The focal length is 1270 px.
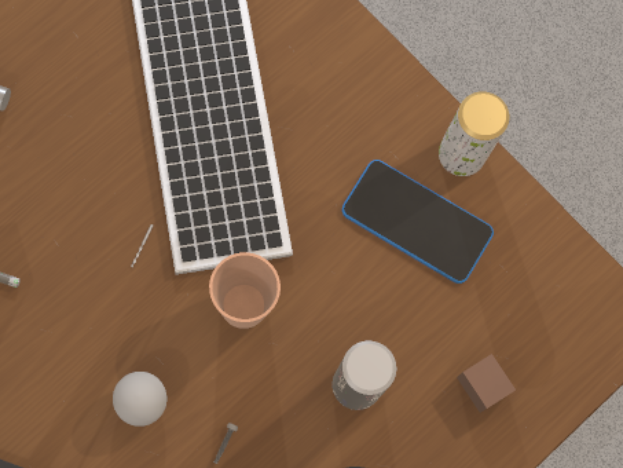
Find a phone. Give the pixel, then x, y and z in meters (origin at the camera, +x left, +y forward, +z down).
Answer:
[417,222], at (-0.117, 1.407, -0.013)

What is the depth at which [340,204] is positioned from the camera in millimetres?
1415

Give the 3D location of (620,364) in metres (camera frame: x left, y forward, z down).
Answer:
(-0.334, 1.389, 0.140)

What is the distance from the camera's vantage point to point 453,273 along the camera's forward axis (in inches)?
54.91

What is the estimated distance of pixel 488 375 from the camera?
4.390 ft

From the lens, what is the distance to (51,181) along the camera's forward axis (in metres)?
1.401

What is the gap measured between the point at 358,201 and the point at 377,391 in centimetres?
25.8

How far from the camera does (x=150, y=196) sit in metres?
1.404

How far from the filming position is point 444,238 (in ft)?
4.606

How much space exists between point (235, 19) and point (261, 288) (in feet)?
1.036

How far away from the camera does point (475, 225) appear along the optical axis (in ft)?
4.626

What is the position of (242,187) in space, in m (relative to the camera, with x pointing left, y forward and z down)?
(0.076, 1.395, -0.051)

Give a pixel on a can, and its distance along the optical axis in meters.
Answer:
(363, 375), 1.233 meters

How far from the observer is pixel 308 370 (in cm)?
136.6
